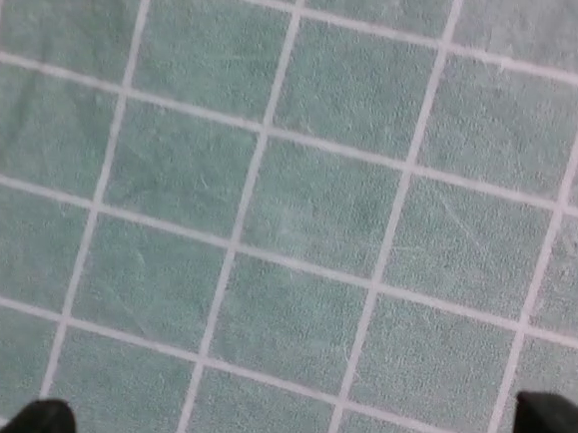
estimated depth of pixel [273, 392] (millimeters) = 302
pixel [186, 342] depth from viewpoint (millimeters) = 303
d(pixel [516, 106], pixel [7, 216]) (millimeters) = 173
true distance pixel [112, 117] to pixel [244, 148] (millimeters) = 46
